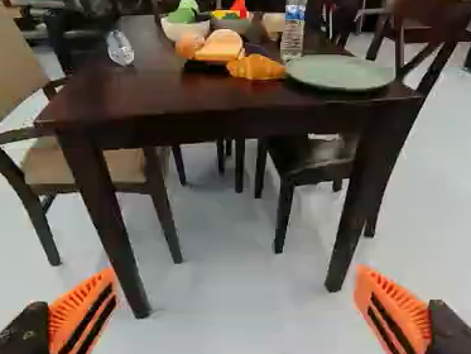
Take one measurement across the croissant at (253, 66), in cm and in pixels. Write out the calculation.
Actual size ≈ 13.0 cm
Endpoints: (227, 66), (283, 66)
Size in pixels = 283 - 227 = 56 px
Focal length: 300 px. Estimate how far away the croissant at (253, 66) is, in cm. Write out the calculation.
Distance from the camera = focal length * actual size / size in pixels = 300 * 13.0 / 56 = 69.6 cm
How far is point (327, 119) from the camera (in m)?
0.619
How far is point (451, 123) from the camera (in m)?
2.179
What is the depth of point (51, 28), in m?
2.528
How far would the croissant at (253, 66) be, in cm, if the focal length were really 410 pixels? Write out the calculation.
Distance from the camera = focal length * actual size / size in pixels = 410 * 13.0 / 56 = 95.2 cm
